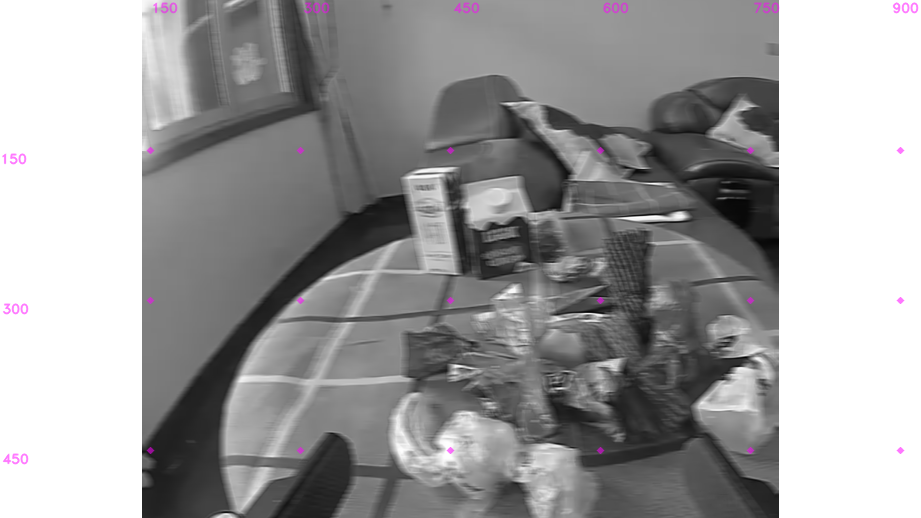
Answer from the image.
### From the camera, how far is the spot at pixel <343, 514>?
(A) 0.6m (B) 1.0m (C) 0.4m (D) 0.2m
(D)

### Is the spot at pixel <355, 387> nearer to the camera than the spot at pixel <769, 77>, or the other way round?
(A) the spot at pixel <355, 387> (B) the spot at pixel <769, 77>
(A)

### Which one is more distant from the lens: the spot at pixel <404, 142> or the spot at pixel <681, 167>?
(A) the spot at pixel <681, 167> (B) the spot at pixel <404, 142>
(B)

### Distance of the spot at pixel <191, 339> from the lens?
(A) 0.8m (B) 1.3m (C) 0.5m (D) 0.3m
(B)

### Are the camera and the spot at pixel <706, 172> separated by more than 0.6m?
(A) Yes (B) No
(A)

